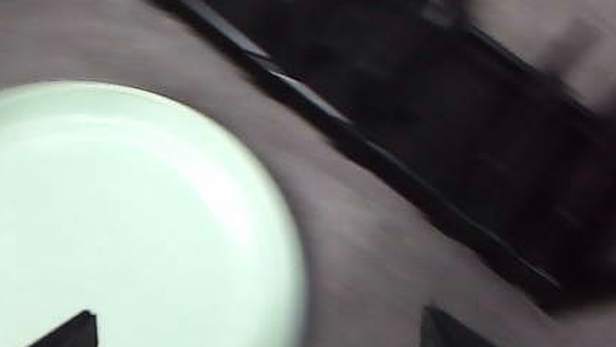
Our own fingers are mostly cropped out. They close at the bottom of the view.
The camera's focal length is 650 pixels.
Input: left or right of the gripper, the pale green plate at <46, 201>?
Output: left
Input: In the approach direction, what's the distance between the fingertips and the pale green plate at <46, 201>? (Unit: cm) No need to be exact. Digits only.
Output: 20
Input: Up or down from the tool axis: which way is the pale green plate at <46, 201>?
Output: down
